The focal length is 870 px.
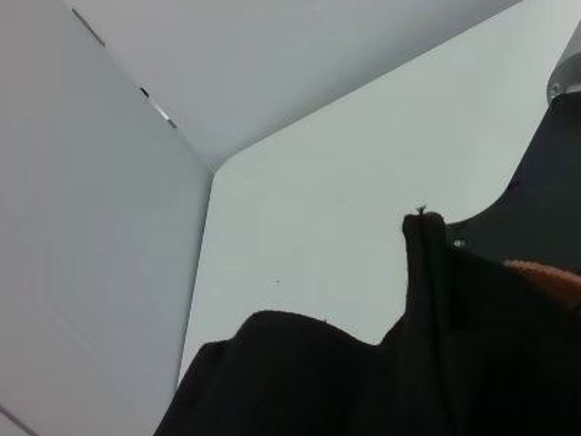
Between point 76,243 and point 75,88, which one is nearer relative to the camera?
point 76,243

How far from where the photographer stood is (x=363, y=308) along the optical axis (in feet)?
2.034

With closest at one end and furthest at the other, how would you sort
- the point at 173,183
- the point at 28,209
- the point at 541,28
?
the point at 28,209 → the point at 541,28 → the point at 173,183

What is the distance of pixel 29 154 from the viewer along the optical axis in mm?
646

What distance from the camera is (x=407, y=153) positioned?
0.719m

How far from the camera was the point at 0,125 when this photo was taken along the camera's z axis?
629mm

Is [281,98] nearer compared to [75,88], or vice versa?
[75,88]

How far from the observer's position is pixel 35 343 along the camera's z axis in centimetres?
56.2

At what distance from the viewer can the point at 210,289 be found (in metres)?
0.762

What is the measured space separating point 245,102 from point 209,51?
68 mm

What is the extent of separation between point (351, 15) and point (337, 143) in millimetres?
128

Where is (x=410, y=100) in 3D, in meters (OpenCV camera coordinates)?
(0.106, -0.104, 0.772)

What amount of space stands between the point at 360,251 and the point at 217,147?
0.299 m

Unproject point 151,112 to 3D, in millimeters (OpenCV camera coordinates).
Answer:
(-138, -104, 864)

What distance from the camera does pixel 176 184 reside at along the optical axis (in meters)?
0.850

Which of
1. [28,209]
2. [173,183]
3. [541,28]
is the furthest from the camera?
[173,183]

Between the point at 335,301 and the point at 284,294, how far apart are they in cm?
6.0

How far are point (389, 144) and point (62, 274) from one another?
11.52 inches

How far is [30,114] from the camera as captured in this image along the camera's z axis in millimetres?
670

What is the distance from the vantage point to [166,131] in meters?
0.877

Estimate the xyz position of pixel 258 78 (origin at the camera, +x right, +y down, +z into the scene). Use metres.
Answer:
(-0.032, -0.139, 0.866)

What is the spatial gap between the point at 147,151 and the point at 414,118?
25.4 cm

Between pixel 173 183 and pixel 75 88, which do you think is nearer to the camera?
pixel 75 88
